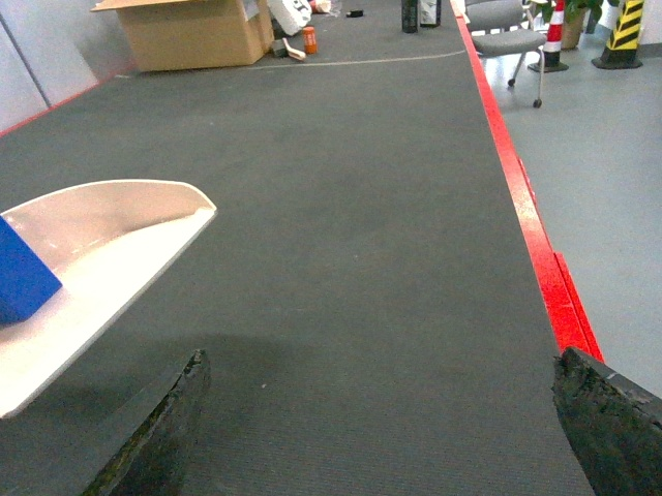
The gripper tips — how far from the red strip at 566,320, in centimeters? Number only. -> 40.4
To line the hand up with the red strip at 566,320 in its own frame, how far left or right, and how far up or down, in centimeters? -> right by 22.5, then down by 20.3
